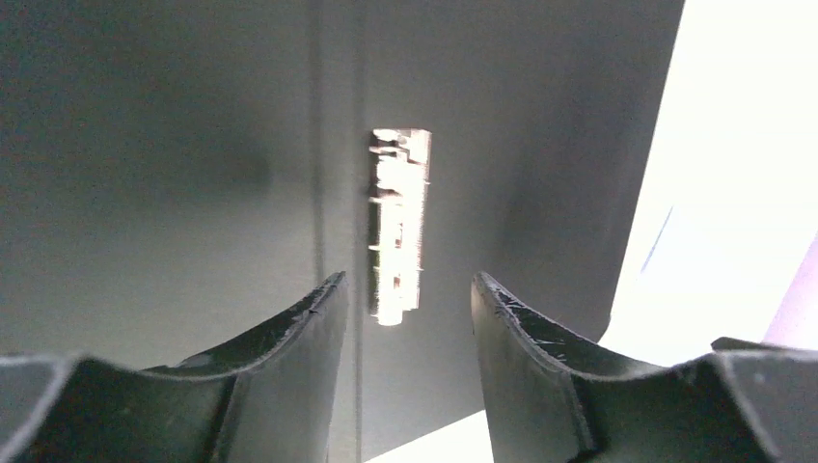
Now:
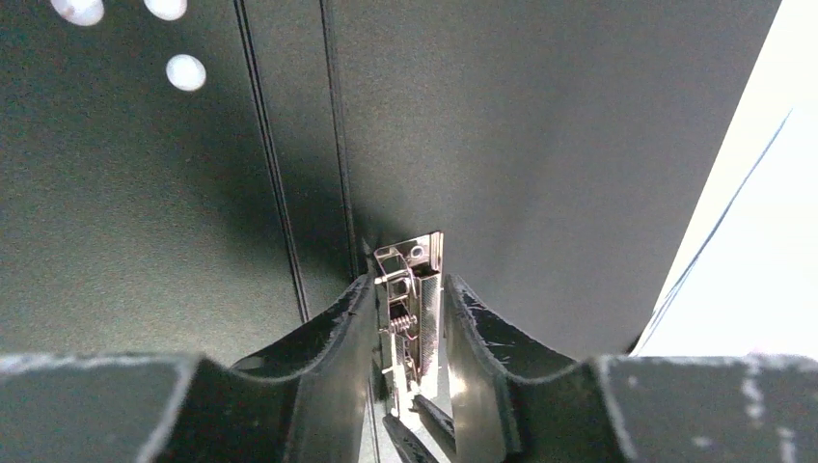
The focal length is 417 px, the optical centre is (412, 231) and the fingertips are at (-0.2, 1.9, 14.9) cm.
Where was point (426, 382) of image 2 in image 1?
[409, 293]
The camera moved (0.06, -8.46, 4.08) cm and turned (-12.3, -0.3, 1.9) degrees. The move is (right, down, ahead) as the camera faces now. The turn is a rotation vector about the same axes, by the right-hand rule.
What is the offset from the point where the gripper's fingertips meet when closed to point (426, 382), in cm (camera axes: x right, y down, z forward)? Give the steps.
Match in image 1: (409, 293)
Lens distortion: small
With the camera's turn undone = (409, 293) rotated by (12.3, 0.3, -1.9) degrees = (412, 203)
Shift in y = 203 - 382 = -179 px
Pixels from centre = 203 - 231 = -28 px
Depth = (focal length * move down - pixels from centre * move ahead) / shift = (417 * (-8.46) - (-28) * 4.08) / (-179) = (-3527.82 - (-114.24)) / (-179) = -3413.58 / (-179) = 19.1 cm
Right of the camera = (x - centre x) * depth / focal length = (426 - 412) * 19.1 / 417 = 0.6 cm
Down from the camera = (y - centre y) * depth / focal length = (382 - 231) * 19.1 / 417 = 6.9 cm
From the fingertips = (right, down, depth) - fingertips = (0.6, 6.9, 19.1) - (-0.2, 1.9, 14.9) = (0.8, 5.0, 4.2) cm
Between the fingers? no
